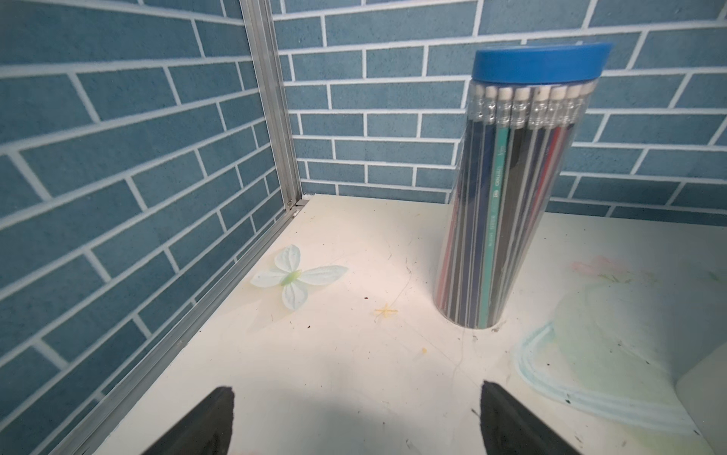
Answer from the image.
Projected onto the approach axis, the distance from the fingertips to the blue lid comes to 9.3 centimeters.
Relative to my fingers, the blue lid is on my right.
